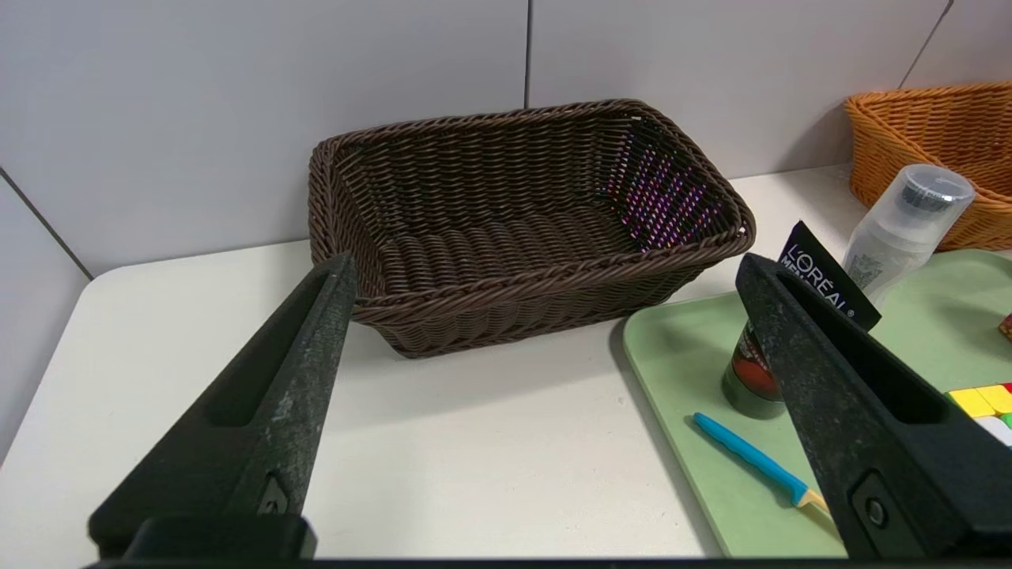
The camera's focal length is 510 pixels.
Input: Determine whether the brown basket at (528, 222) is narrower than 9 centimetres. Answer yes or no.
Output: No
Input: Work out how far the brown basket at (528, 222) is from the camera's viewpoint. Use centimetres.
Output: About 48.5 centimetres.
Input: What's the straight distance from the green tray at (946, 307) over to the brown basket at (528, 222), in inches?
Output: roughly 14.2 inches
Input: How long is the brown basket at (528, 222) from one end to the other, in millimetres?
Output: Around 296 millimetres, longest side.
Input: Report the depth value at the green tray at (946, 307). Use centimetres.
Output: I'd say 42.1 centimetres.
